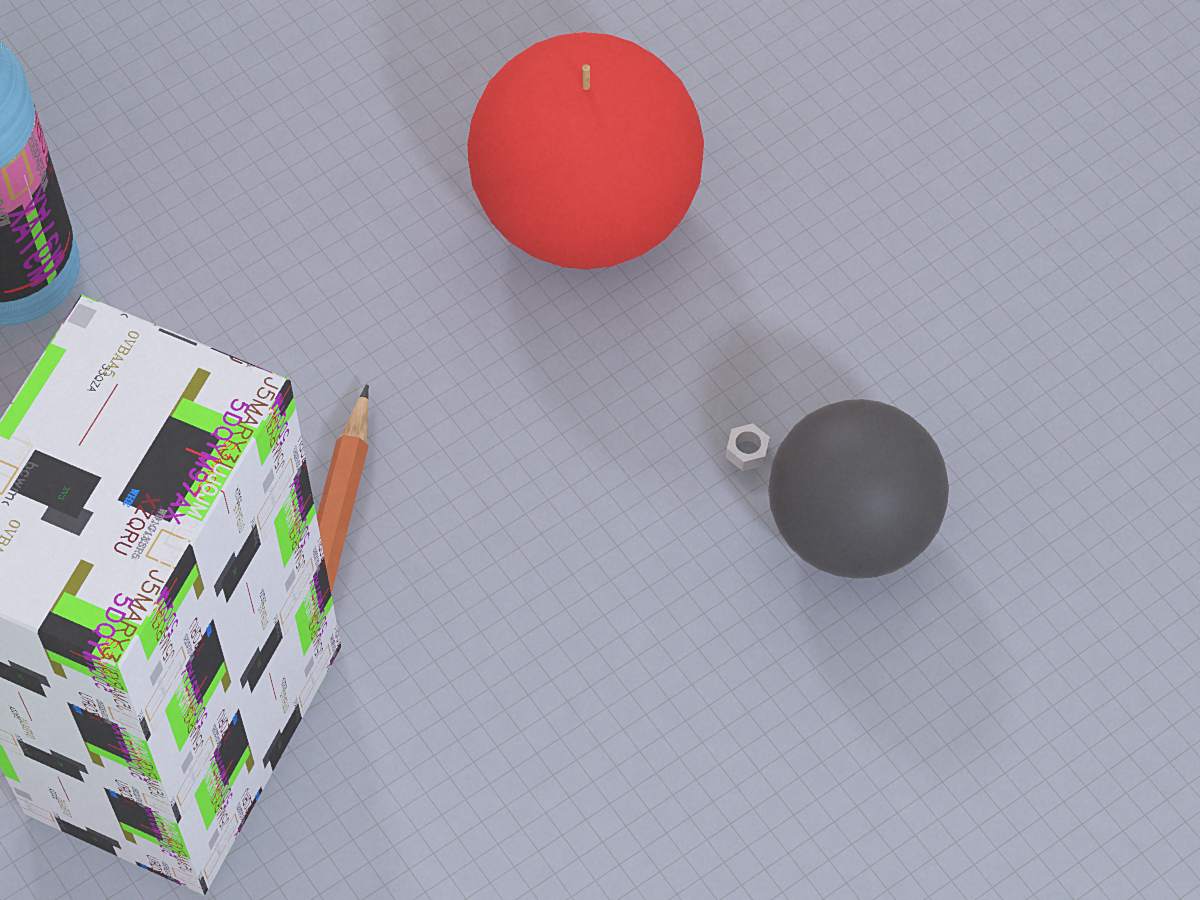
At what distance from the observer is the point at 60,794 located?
78.0 cm

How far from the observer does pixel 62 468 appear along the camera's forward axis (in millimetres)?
682

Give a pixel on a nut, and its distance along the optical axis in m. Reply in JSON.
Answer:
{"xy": [750, 436], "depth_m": 0.880}

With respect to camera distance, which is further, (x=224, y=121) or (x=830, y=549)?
(x=224, y=121)

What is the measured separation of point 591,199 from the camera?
33.82 inches

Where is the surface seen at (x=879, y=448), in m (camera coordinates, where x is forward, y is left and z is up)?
(0.817, -0.086, 0.000)

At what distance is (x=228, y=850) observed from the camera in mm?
812

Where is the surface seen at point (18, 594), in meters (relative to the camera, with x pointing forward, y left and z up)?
(0.665, 0.145, -0.036)

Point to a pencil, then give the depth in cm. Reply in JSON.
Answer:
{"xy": [343, 485], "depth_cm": 86.2}

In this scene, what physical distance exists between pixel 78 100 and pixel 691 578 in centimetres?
28.5

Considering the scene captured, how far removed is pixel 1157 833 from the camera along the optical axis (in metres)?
0.819

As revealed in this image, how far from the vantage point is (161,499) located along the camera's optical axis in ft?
2.224

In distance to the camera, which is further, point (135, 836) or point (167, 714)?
point (135, 836)

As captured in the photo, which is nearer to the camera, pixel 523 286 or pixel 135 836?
pixel 135 836

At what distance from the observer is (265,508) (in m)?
0.717

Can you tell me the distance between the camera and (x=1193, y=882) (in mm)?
811

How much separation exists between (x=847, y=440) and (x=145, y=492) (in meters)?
0.238

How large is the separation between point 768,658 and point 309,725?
5.76 inches

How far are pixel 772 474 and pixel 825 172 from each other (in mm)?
145
